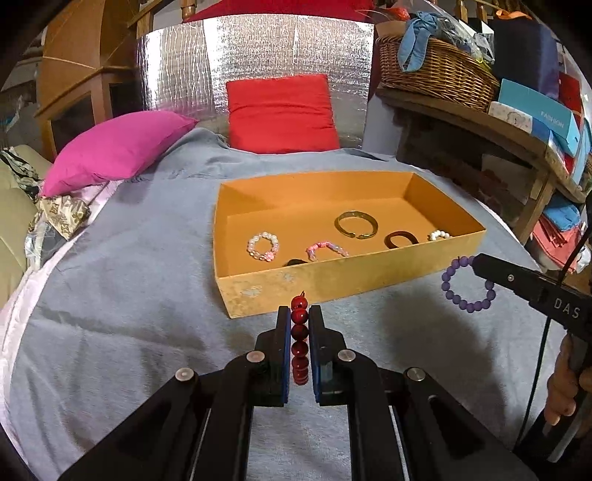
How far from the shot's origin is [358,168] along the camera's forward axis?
1.846ft

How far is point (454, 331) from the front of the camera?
201 millimetres

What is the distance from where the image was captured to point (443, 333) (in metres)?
0.200

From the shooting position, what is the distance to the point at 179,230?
335 mm

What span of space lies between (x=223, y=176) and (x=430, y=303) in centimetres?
48.0

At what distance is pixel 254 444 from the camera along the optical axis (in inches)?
5.10

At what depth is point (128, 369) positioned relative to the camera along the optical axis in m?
0.161

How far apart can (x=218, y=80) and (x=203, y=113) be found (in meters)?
0.163

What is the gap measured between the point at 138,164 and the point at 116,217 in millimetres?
130

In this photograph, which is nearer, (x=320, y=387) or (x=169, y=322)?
(x=320, y=387)

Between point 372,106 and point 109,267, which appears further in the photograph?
point 372,106

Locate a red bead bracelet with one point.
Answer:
[300, 340]

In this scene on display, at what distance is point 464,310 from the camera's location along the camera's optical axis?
0.720 feet

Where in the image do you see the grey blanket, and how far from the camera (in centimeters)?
(111, 296), 22.8 centimeters

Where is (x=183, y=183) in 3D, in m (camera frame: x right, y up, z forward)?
(-0.254, 0.160, 0.453)

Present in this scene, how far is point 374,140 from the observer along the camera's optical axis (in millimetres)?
991

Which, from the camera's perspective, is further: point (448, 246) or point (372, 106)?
point (372, 106)

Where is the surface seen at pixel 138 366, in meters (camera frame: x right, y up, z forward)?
(-0.158, -0.113, 0.167)

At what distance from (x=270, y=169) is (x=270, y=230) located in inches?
10.26
